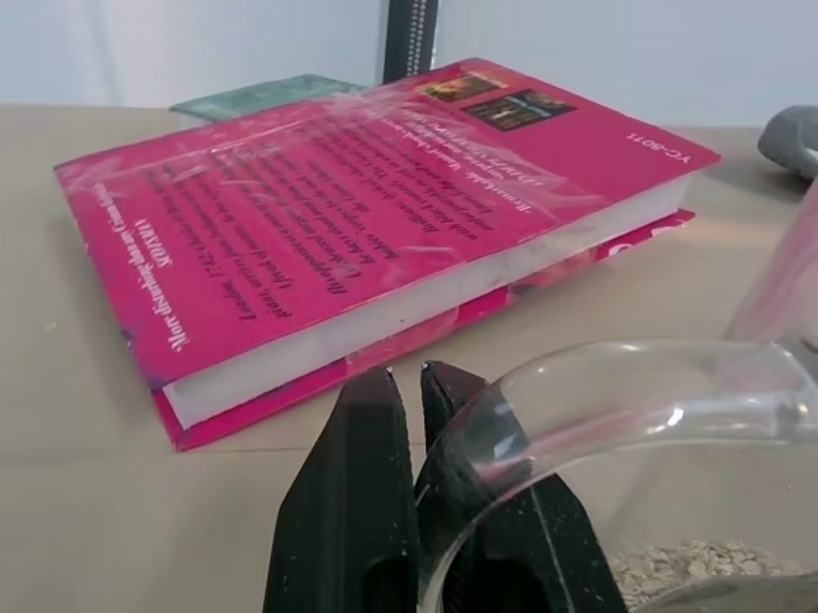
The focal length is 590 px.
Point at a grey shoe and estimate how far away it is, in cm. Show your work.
Pixel: (790, 135)
Edges: (788, 108), (788, 168)
Apparent size = 168 − 108 = 60 px
Physical size ≈ 3.7 cm
Depth = focal length × physical size ÷ apparent size = 590 × 3.7 ÷ 60 = 36.4 cm
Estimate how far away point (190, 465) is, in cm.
15.7
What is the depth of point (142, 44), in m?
0.613
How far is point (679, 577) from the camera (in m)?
0.129
